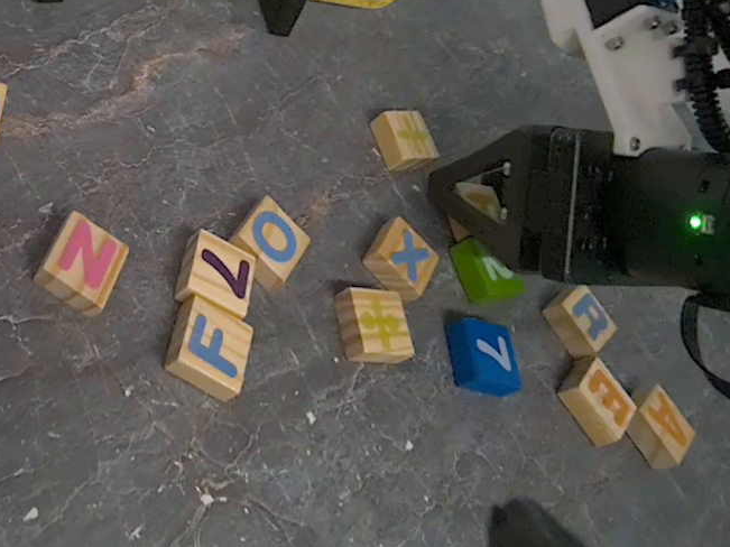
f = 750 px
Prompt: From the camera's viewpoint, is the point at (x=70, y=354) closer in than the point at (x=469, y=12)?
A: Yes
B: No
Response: A

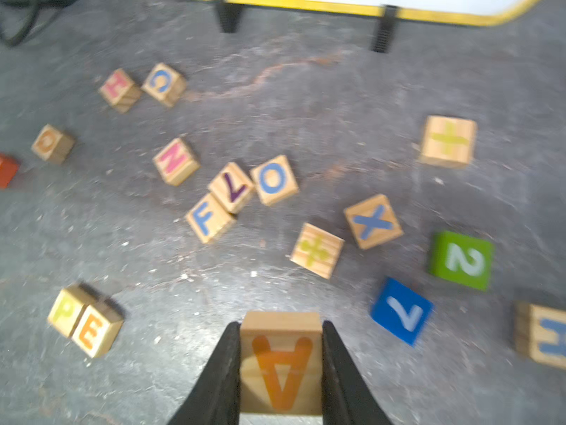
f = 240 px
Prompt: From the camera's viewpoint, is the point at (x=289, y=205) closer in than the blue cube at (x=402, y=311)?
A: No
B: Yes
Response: A

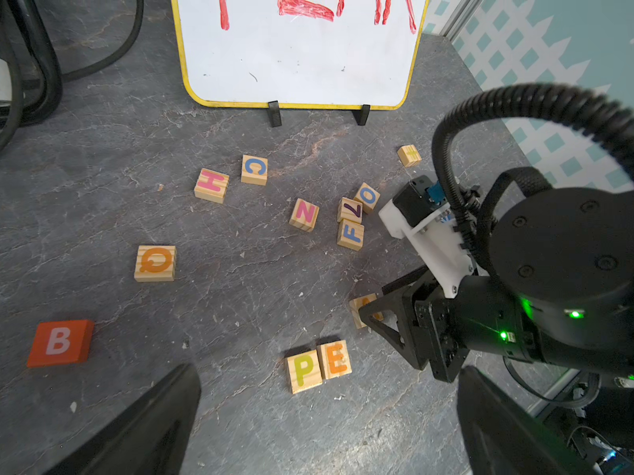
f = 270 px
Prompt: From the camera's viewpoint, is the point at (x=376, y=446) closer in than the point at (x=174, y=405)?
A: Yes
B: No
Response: B

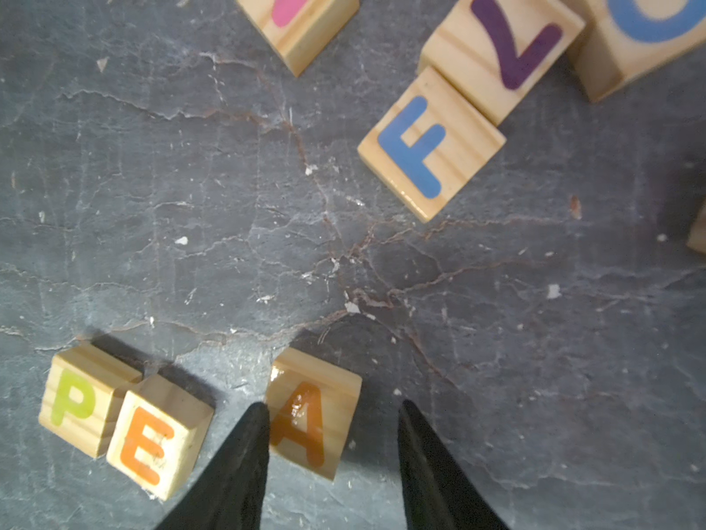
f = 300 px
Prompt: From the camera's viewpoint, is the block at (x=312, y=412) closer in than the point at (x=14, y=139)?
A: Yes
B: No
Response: A

